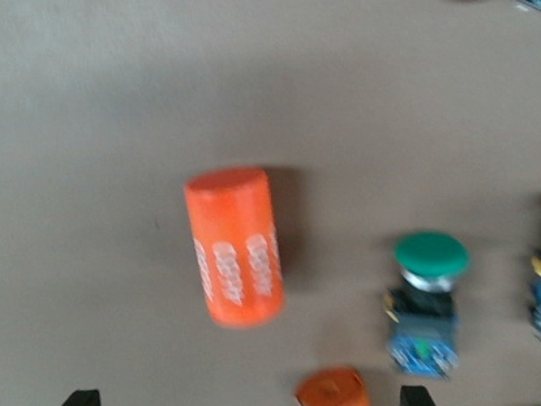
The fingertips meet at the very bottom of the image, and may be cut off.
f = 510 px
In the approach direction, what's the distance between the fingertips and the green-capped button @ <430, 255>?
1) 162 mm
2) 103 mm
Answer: 2
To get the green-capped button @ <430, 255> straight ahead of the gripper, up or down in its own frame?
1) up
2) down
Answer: 1
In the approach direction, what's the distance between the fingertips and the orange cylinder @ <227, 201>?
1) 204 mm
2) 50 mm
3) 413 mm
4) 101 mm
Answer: 4
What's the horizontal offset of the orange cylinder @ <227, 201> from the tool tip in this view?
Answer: Left: 20 mm.
